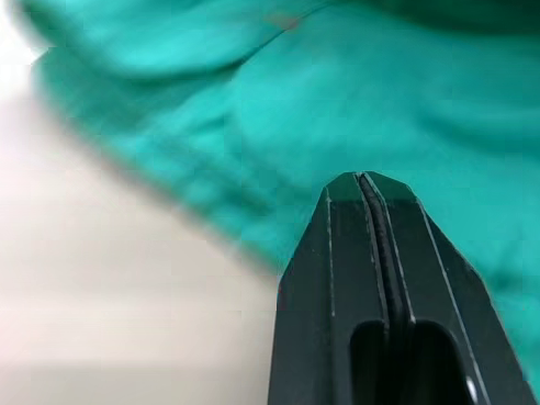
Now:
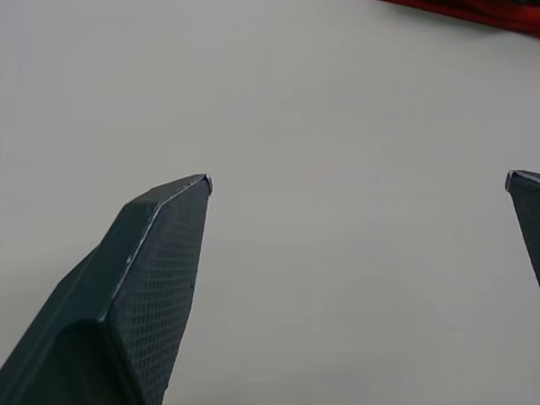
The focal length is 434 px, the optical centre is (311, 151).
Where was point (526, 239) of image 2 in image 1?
on the gripper
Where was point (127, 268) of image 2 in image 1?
on the gripper
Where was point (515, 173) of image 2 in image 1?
on the gripper
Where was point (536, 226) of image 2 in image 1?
on the gripper
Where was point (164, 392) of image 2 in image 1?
on the gripper
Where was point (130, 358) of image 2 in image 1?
on the gripper
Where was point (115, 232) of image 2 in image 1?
on the gripper
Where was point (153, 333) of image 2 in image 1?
on the gripper
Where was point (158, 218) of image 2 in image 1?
on the gripper
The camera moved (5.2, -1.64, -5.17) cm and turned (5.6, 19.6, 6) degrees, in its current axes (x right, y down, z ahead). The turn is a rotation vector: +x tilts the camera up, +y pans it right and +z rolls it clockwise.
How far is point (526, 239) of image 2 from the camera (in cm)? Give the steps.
Same point in image 1: it moves with the camera, so can't triangulate
Depth: about 9.4 cm
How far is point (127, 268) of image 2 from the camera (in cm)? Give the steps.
Same point in image 1: it moves with the camera, so can't triangulate
Depth: about 6.1 cm
